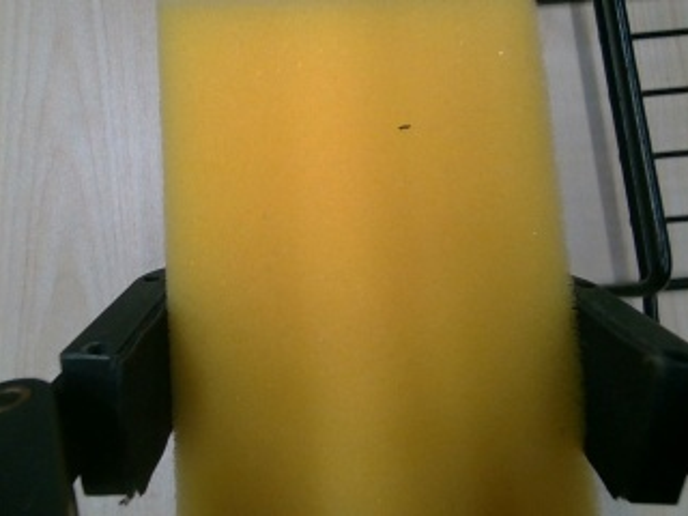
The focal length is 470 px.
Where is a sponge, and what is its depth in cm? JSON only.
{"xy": [364, 259], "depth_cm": 6.7}
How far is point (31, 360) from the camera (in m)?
0.155
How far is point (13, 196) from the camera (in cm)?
16.1
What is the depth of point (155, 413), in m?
0.075
